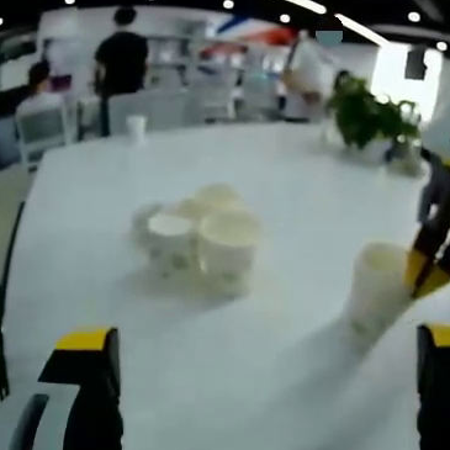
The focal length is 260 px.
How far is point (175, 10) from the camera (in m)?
3.625
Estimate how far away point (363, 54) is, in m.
4.985
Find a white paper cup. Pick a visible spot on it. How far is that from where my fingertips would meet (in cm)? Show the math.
Where the fingertips would meet: at (254, 319), depth: about 12.4 cm
White paper cup: at (229, 234), depth: about 28.0 cm
Forward = object depth - fingertip depth = 28.0 - 12.4 = 15.6 cm
Right of the fingertips: about -3.0 cm
Down from the fingertips: about -3.3 cm
Straight-line distance = sqrt(forward^2 + right^2 + down^2) = sqrt(15.6^2 + (-3.0)^2 + (-3.3)^2) = 16.2 cm
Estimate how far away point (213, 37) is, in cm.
433.7
